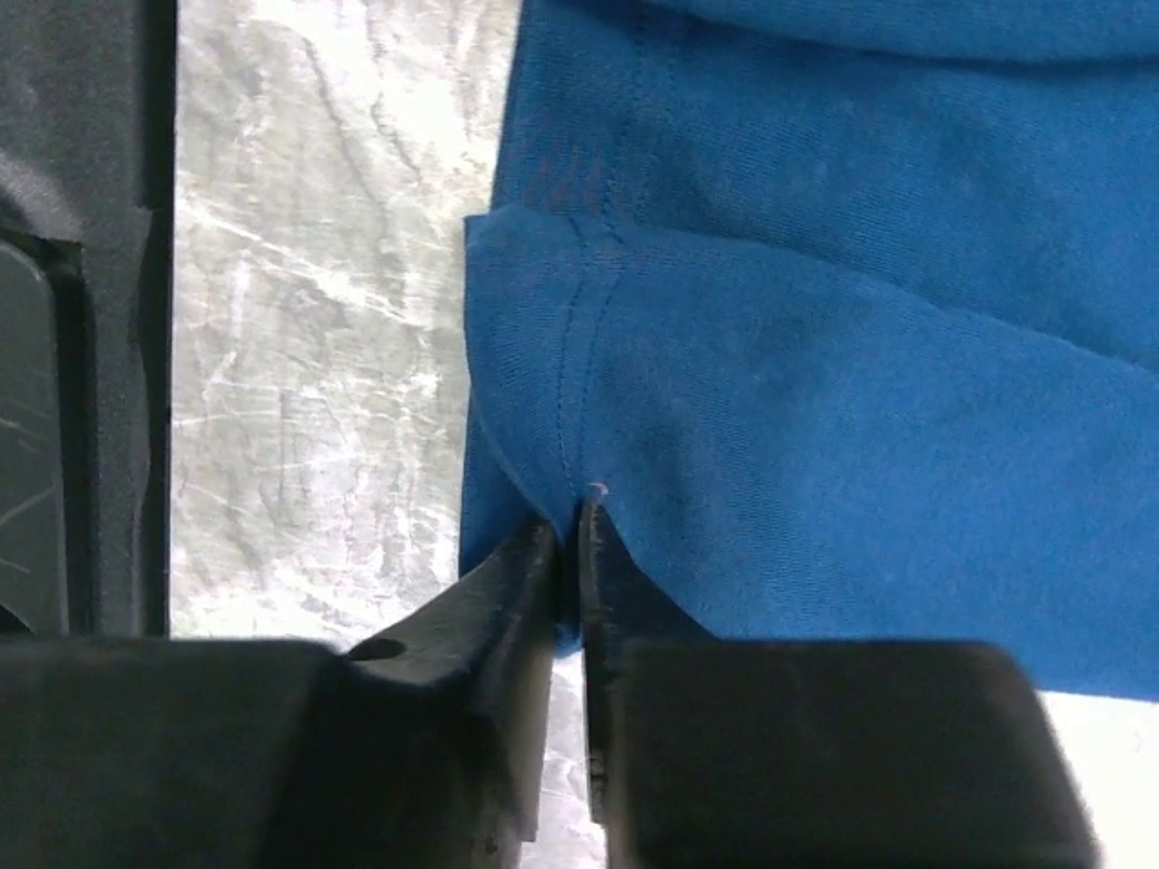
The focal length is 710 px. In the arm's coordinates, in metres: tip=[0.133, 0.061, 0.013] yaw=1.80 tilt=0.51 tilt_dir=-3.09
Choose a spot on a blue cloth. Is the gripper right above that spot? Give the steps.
Blue cloth: at (815, 257)
Where the gripper would land: (568, 519)
Gap right in the picture ≈ 0.047 m
Gap up in the picture ≈ 0.054 m
Picture right, in the arm's axes = (cos(yaw), sin(yaw)) = (cos(1.80), sin(1.80)) = (-0.227, 0.974)
Picture up, in the arm's axes = (-sin(yaw), cos(yaw)) = (-0.974, -0.227)
Move = gap right × picture right + gap up × picture up = 0.047 × (-0.227, 0.974) + 0.054 × (-0.974, -0.227) = (-0.063, 0.034) m
Target = tip + move = (0.133, 0.061) + (-0.063, 0.034) = (0.070, 0.095) m
Length of the move = √((-0.063)² + 0.034²) = 0.072 m
Lined up (within 0.02 m)? 0.072 ≥ 0.02, so no
